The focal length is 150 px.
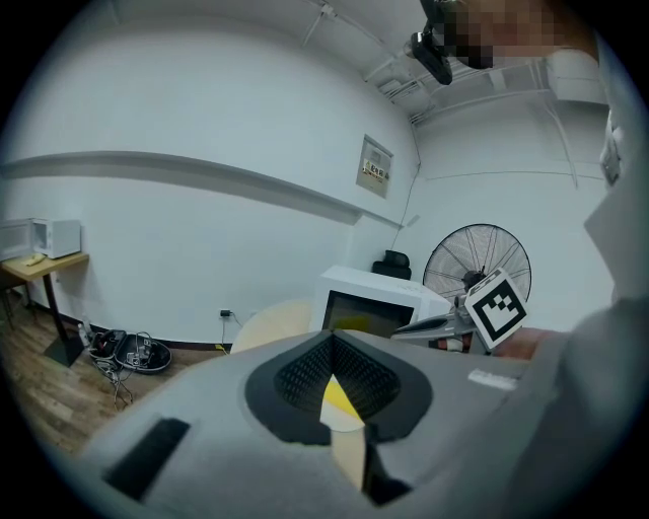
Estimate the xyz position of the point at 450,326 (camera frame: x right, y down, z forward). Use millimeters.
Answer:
(170, 96, 167)

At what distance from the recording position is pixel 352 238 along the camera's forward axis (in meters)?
1.499

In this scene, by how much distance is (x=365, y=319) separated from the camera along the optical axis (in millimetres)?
454

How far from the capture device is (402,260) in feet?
5.215

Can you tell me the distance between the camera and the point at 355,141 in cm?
117.8

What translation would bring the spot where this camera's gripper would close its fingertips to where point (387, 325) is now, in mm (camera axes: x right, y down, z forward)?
(182, 162, 330)

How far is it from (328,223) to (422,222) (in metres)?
1.121

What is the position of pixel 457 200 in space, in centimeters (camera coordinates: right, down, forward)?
(135.5, -59.8, 125.3)

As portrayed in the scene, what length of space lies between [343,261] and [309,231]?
1.529 feet

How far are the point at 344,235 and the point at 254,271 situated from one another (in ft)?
2.880

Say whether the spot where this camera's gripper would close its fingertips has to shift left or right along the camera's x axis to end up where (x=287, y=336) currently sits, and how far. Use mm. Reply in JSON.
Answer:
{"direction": "left", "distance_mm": 153}

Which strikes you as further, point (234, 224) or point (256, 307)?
point (256, 307)

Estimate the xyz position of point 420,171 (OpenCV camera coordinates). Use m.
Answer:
(1.162, -1.077, 1.599)

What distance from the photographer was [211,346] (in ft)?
3.316

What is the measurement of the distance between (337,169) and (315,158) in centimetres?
20.1

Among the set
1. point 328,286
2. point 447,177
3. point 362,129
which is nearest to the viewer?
point 328,286

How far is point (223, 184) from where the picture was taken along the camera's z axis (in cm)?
89.3

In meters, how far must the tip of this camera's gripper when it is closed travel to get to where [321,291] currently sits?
0.366

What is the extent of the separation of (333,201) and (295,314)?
1001 mm

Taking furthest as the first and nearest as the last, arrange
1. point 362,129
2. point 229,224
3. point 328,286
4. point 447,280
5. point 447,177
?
point 447,177
point 362,129
point 229,224
point 447,280
point 328,286

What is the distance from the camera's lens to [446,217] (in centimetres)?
135.9

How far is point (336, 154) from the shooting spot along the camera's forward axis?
3.658ft

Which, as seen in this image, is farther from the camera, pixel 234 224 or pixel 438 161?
pixel 438 161

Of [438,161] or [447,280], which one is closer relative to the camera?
[447,280]

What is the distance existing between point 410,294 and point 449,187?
65.31 inches

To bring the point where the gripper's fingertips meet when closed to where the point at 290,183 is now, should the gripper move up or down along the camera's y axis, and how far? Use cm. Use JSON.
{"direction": "up", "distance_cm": 58.5}

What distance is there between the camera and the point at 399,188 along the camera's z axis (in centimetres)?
156.9
